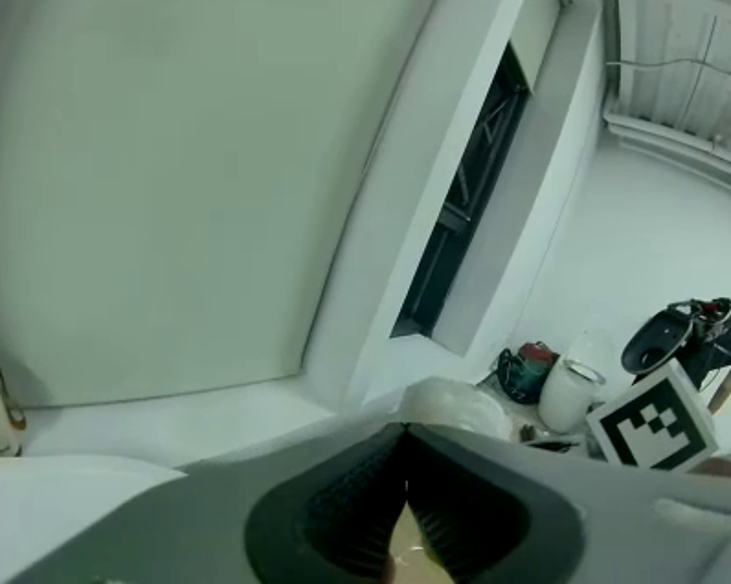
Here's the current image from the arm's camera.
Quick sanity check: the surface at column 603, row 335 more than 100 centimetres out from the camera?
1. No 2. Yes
2
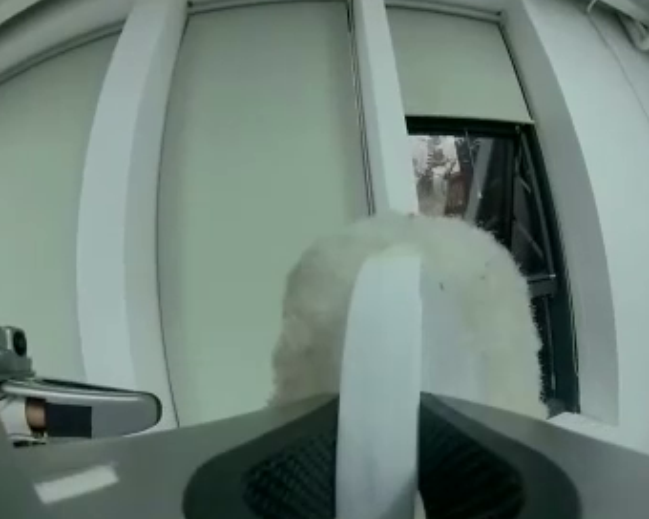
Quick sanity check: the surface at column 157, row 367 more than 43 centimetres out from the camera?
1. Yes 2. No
1
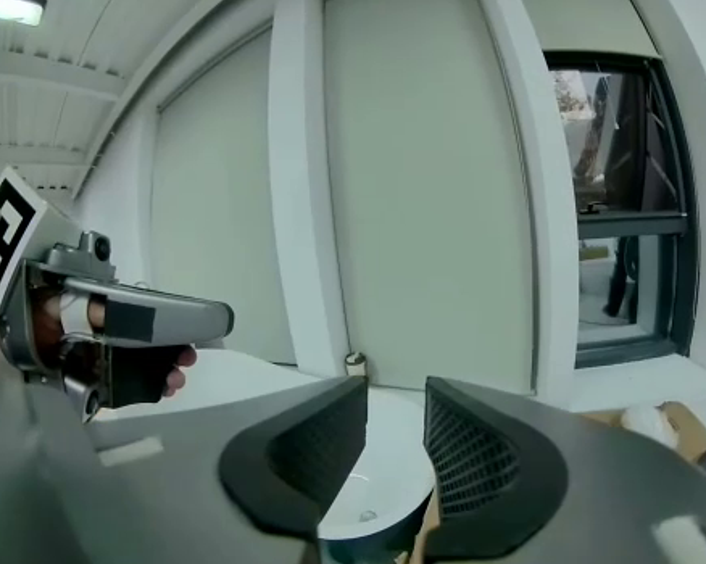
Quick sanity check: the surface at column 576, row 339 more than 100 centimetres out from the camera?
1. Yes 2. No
2
